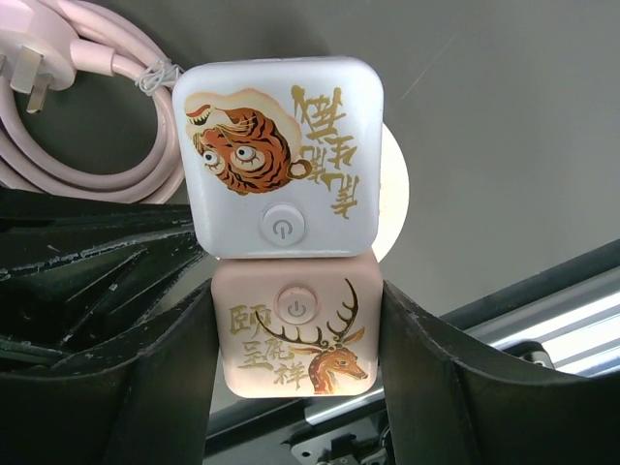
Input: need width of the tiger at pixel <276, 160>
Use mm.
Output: The tiger at pixel <276, 160>: about 30 millimeters.
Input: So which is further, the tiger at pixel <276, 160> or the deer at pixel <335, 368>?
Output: My answer is the deer.
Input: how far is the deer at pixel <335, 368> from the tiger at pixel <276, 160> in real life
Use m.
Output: ~0.074 meters
